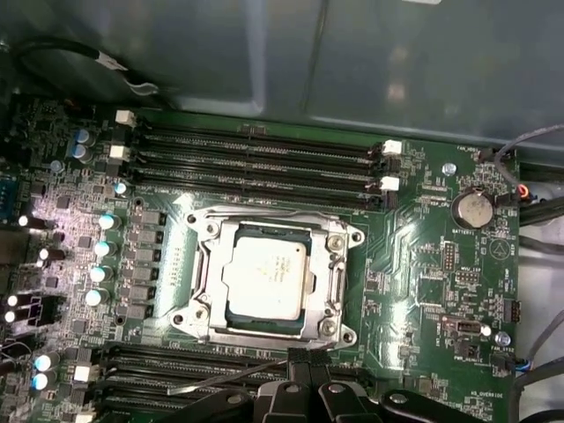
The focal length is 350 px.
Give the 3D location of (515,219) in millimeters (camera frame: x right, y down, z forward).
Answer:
(138, 2, 204)

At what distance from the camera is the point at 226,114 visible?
0.21 m

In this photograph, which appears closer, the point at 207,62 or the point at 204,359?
the point at 207,62

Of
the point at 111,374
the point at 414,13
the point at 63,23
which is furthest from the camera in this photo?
the point at 111,374

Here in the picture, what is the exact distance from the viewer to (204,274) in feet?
0.62

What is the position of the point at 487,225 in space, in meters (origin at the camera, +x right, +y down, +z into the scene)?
(0.121, 0.005, 0.203)

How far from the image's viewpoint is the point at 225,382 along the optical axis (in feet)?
0.60

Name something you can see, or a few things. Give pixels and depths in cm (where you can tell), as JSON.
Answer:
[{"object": "thin wire-like rod", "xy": [212, 381]}, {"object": "green motherboard", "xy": [422, 221], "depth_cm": 20.2}]

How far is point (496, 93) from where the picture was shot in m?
0.15

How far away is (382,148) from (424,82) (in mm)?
46

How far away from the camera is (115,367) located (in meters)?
0.18

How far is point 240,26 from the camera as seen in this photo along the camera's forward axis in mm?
133

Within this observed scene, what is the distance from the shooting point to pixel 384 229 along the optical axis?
201mm

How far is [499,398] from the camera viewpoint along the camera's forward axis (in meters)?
0.19

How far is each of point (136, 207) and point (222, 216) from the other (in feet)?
0.16

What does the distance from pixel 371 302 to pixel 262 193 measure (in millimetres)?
87

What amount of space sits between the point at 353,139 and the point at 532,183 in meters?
0.12

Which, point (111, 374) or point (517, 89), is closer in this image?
point (517, 89)
